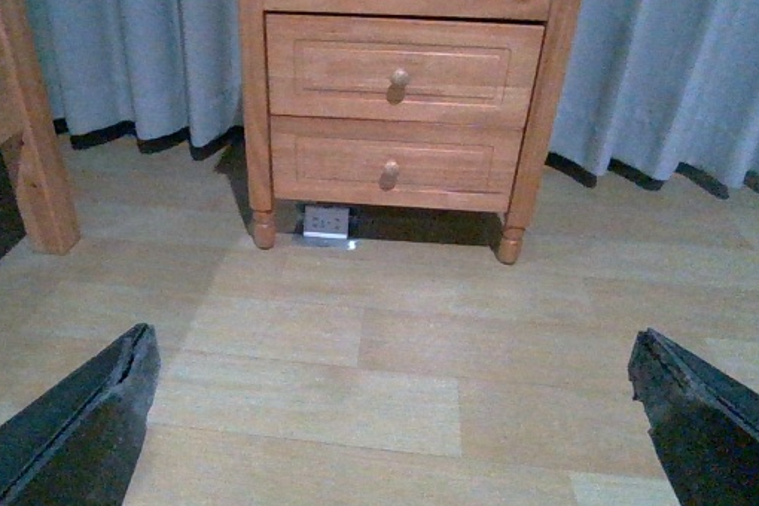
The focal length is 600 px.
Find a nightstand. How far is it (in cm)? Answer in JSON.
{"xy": [407, 46], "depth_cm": 80.3}
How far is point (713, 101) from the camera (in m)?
1.126
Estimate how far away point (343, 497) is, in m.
0.632
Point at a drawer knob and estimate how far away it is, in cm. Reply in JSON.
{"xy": [390, 173], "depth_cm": 88.8}
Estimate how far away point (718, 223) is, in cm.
110.7
